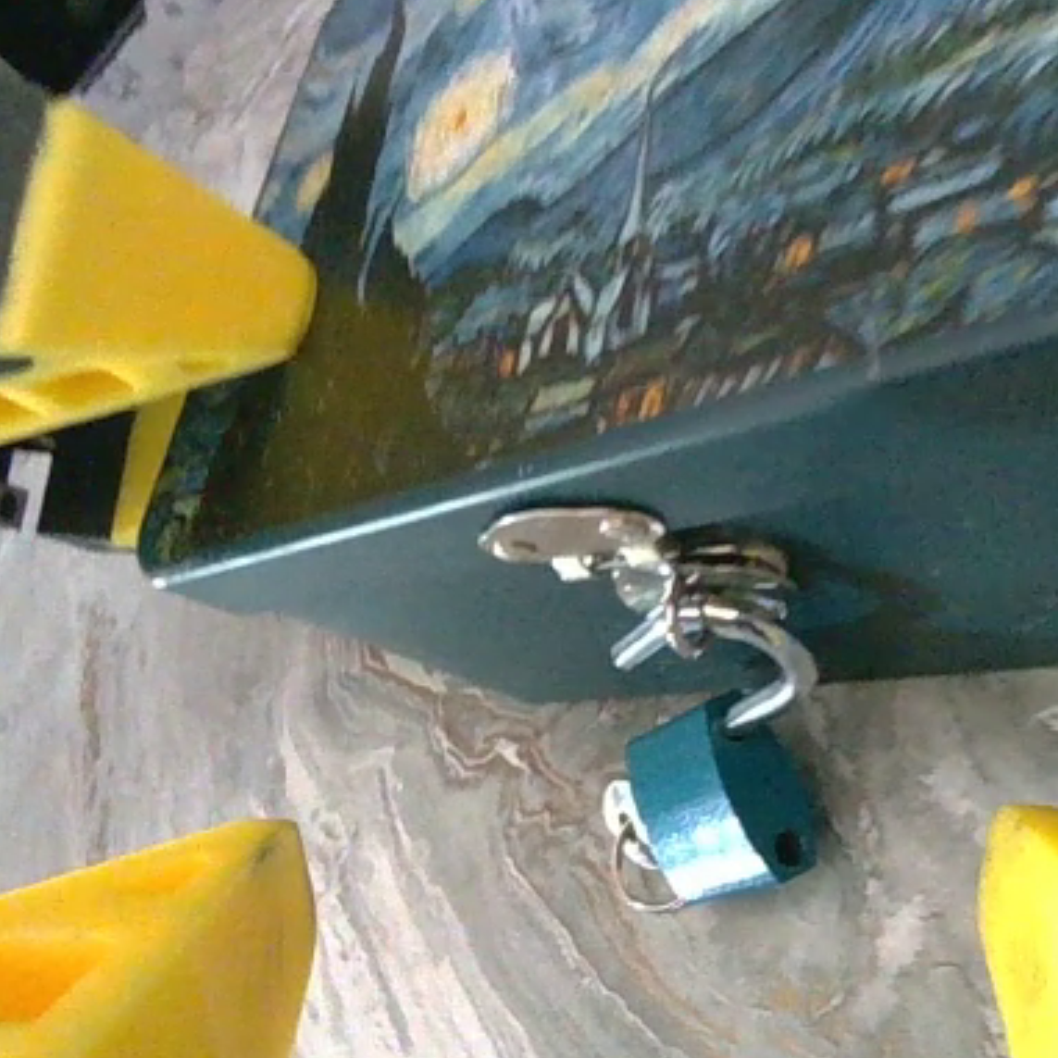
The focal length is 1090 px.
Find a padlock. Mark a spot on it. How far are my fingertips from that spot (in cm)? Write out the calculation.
Where the fingertips would meet: at (646, 867), depth ≈ 9.3 cm
Padlock: at (726, 809), depth ≈ 14.2 cm
Ahead = object depth - fingertip depth = 14.2 - 9.3 = 4.9 cm
Right of the fingertips ≈ 1.1 cm
Down from the fingertips ≈ 1.1 cm
Straight-line distance = √(ahead² + right² + down²) = √(4.9² + 1.1² + 1.1²) = 5.1 cm
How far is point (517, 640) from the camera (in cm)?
15.4
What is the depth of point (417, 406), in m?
0.12
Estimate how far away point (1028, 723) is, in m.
0.14
